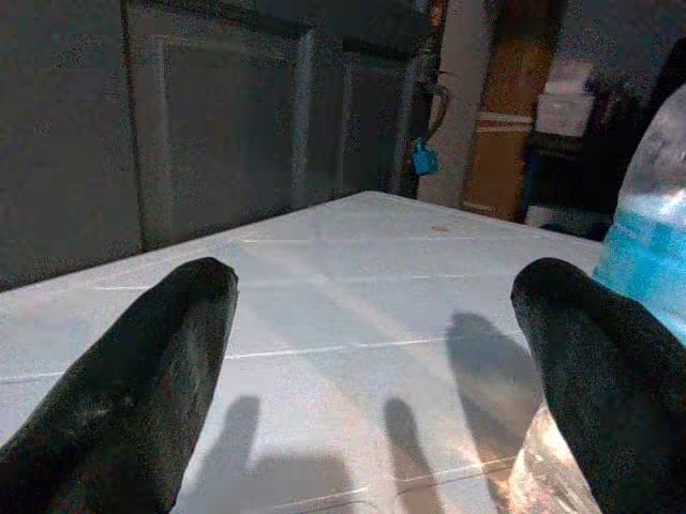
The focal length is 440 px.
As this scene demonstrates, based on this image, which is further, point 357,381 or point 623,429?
point 357,381

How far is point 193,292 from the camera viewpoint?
82 mm

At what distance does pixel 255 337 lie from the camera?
32.6cm

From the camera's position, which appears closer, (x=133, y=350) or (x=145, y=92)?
(x=133, y=350)

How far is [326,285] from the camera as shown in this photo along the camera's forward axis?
0.428 m

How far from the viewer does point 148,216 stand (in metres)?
0.401

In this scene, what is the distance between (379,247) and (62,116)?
0.360m

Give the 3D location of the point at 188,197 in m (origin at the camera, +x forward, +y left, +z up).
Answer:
(0.431, 0.151, 0.053)

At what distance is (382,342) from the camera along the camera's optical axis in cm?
33.5

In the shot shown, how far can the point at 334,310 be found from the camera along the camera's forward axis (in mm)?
380

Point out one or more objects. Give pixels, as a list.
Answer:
- bottle (649, 258)

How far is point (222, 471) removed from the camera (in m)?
0.208

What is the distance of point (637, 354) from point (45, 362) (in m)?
0.320

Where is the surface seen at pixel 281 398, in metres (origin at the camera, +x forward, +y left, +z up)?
(0.262, 0.036, -0.089)

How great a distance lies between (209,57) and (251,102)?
0.065 metres

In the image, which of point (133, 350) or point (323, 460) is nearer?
point (133, 350)

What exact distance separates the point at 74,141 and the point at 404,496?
1.113 feet

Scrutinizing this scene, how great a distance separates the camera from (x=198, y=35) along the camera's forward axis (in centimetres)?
41.1
